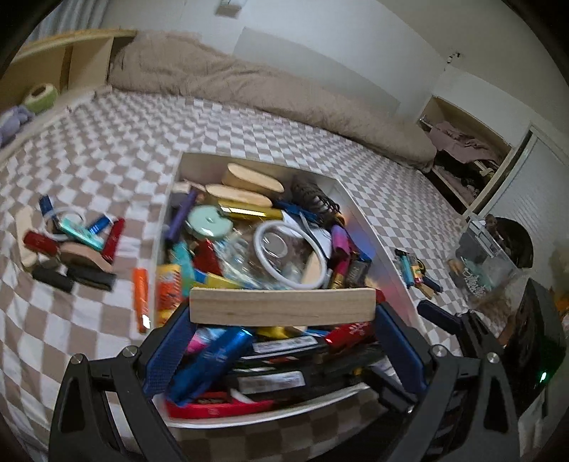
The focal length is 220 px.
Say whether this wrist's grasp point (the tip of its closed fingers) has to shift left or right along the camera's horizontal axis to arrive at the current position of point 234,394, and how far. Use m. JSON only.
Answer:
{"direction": "left", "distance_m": 0.032}

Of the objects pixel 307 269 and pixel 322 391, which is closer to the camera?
pixel 322 391

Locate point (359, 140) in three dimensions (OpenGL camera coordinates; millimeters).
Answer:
(409, 551, -1024)

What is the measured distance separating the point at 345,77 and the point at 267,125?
2.572ft

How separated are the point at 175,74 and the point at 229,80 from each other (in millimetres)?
246

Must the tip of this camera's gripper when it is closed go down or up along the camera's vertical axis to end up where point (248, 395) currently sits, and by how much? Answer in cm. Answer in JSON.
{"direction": "down", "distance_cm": 7.0}

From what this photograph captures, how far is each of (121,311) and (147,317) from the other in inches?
1.46

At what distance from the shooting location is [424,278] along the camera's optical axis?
443 millimetres

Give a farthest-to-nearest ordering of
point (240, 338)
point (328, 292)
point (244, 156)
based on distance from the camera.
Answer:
point (244, 156)
point (240, 338)
point (328, 292)

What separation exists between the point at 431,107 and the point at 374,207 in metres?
1.42

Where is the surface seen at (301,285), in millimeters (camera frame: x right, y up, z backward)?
(17, -38, -194)

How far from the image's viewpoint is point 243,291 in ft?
0.33

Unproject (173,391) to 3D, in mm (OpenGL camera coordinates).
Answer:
(-74, -100, -110)

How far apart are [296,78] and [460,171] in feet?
4.04

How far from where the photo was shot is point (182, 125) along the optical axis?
0.54 meters

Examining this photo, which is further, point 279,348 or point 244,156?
point 244,156

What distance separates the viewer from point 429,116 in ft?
4.00

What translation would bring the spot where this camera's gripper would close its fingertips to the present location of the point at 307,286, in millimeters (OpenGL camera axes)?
(23, -5, -67)

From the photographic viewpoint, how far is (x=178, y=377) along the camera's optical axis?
12.0cm

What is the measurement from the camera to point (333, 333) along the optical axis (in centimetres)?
17.7

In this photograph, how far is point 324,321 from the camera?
0.10m

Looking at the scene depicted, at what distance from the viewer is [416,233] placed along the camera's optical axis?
24.20 inches

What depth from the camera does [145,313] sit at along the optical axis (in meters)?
0.20

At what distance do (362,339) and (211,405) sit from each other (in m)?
0.15

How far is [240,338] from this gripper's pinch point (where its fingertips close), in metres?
0.05

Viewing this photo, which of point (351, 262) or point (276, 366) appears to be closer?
point (276, 366)

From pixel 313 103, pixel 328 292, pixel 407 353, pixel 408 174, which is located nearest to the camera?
pixel 407 353
